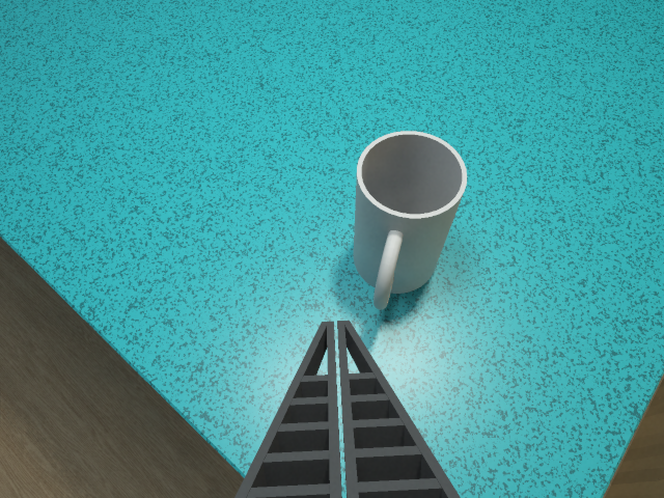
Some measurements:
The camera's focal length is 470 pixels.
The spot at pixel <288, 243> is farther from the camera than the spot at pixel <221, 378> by 56 millimeters.
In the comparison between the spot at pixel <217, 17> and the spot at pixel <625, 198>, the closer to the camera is the spot at pixel <625, 198>.
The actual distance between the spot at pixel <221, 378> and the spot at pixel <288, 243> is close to 125 millimeters.
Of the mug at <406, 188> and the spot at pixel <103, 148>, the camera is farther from the spot at pixel <103, 148>.
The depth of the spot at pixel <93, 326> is 379 millimeters.
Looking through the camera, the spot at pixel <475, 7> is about 565 millimeters away.
